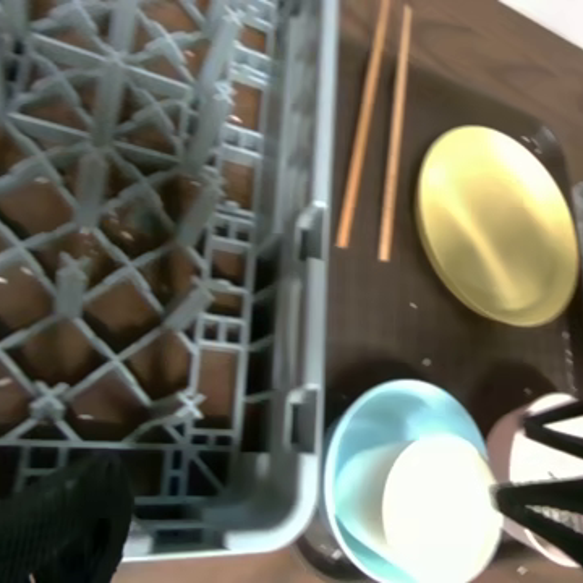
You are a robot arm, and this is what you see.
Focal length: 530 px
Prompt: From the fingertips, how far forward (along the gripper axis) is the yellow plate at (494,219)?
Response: 39.0 centimetres.

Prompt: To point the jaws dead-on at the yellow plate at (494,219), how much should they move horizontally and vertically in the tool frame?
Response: Move 11.2 centimetres to the right and 8.0 centimetres down.

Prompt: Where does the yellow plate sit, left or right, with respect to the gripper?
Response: From what I can see, right.

